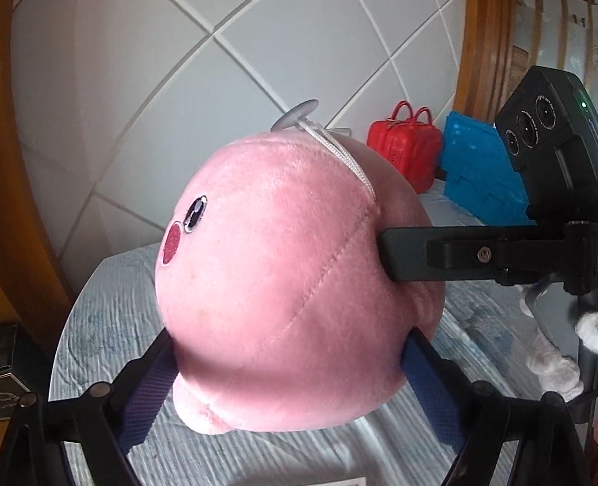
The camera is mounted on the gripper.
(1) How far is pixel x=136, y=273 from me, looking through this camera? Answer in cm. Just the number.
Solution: 49.0
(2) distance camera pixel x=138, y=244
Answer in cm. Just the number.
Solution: 62.6
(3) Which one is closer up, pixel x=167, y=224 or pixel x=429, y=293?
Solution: pixel x=429, y=293
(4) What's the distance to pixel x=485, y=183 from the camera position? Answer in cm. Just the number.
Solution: 72.5
